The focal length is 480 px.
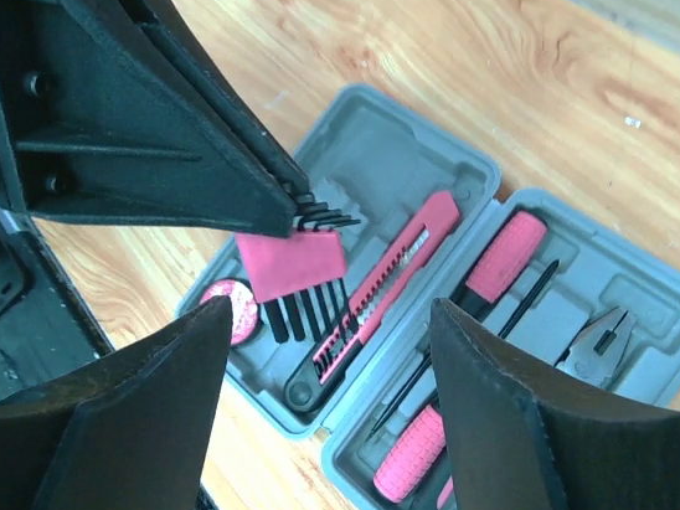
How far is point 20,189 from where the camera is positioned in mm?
137

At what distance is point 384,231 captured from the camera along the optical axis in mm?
303

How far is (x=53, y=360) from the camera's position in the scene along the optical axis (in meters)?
0.367

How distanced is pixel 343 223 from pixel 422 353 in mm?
144

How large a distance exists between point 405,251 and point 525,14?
0.181 metres

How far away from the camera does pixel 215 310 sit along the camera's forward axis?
13.2cm

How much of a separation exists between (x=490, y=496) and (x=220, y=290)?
25.3cm

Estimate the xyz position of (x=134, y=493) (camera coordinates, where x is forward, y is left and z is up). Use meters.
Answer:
(0.084, 0.035, -0.041)

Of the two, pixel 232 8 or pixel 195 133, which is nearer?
pixel 195 133

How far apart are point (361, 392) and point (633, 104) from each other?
0.777ft

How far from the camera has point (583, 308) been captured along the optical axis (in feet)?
0.839

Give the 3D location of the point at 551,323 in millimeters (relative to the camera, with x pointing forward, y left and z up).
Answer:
(258, -114, -37)

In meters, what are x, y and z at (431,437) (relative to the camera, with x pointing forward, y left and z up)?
(0.259, -0.049, -0.098)

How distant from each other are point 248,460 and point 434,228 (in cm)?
18.8

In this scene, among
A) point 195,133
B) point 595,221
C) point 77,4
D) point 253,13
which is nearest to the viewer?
point 77,4

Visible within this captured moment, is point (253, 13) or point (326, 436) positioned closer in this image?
point (326, 436)

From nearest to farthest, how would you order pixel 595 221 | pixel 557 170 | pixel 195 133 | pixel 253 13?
pixel 195 133
pixel 595 221
pixel 557 170
pixel 253 13

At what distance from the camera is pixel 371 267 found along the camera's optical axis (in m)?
0.295

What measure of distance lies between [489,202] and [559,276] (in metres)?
0.056

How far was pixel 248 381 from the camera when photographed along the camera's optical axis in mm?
301

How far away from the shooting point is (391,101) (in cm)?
30.2

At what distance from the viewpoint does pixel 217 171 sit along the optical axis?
0.144 m

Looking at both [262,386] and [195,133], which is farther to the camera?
[262,386]
